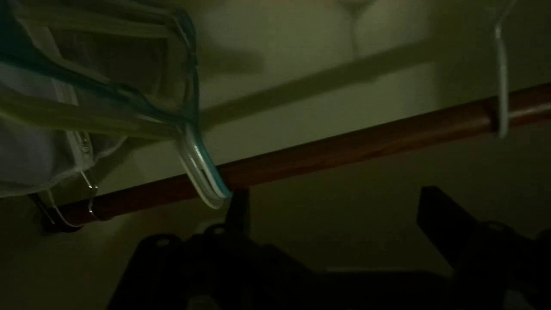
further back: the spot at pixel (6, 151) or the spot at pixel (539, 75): the spot at pixel (539, 75)
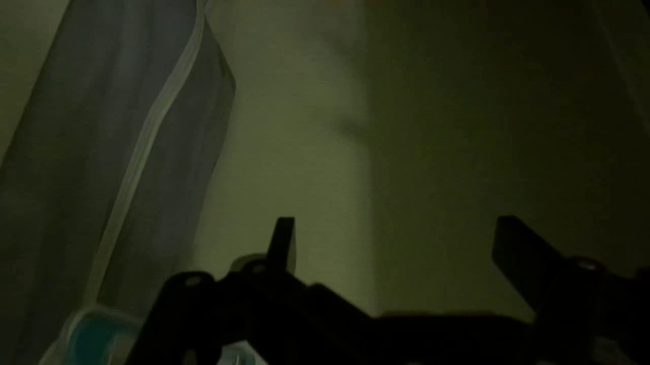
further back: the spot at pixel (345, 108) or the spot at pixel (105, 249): the spot at pixel (345, 108)
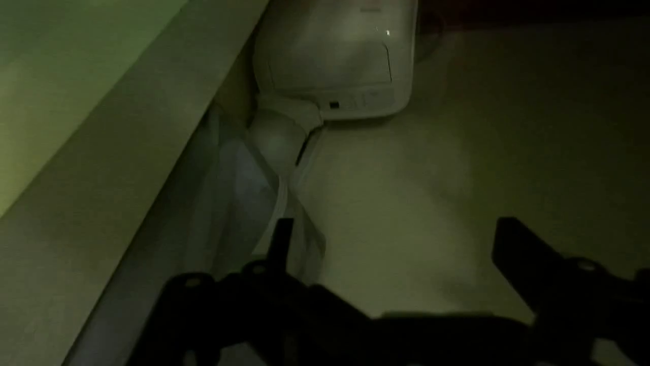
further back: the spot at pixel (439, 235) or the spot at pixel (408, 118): the spot at pixel (408, 118)
